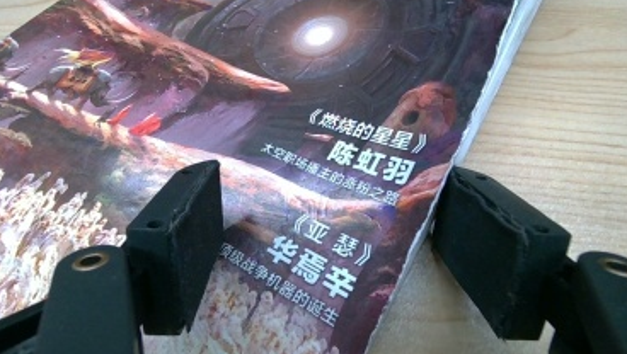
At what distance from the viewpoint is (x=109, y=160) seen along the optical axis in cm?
10.5

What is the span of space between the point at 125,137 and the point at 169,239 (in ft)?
0.204

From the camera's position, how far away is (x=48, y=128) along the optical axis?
119 millimetres

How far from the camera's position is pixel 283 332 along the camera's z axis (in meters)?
0.076

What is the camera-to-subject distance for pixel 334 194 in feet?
0.296

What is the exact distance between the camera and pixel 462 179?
0.084 meters

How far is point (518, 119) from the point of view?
0.456 ft

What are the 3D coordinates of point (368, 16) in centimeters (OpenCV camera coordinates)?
(1.9, -5.5, 12.6)

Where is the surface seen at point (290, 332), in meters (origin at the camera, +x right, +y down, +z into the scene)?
(-0.005, 0.032, 0.076)

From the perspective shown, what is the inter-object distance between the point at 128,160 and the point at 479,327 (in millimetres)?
111

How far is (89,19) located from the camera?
0.518 ft

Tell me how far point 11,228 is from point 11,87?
7.2 centimetres

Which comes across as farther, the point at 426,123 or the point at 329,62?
the point at 329,62

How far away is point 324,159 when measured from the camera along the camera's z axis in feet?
0.315

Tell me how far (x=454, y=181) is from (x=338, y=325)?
0.134ft

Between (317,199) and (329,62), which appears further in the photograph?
(329,62)

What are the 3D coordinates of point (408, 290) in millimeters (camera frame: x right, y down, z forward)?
(28, 34, 112)

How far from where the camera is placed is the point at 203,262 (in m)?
0.077

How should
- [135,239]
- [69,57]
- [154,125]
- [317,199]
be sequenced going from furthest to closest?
1. [69,57]
2. [154,125]
3. [317,199]
4. [135,239]

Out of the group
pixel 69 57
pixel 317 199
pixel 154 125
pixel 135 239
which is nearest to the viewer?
pixel 135 239

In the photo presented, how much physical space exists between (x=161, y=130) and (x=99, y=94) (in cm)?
3.6

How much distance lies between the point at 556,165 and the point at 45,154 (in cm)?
16.8

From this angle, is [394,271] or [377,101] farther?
[377,101]
